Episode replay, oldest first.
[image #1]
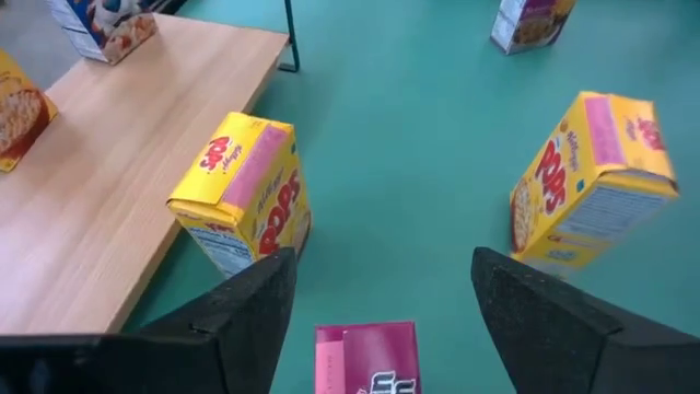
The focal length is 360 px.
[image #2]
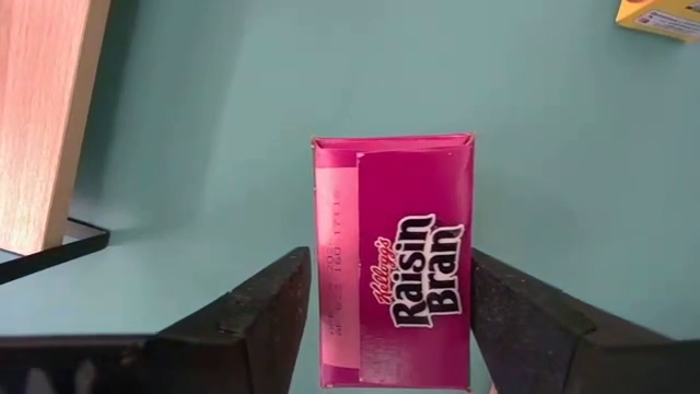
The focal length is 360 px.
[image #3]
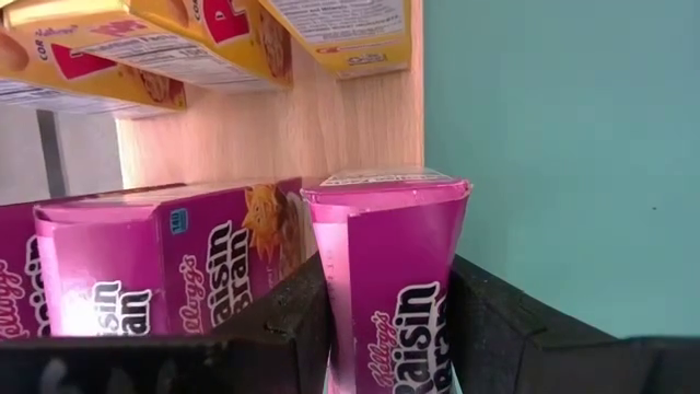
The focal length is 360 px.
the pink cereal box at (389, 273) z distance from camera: 8 cm
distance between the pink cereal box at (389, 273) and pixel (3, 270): 14 cm
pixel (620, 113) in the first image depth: 20 cm
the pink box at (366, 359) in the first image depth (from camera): 14 cm
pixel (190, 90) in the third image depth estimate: 22 cm
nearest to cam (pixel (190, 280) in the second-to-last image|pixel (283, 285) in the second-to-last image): pixel (283, 285) in the second-to-last image
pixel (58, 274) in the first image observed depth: 24 cm
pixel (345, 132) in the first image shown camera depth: 37 cm
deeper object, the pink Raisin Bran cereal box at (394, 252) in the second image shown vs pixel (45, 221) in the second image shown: pixel (45, 221) in the second image shown
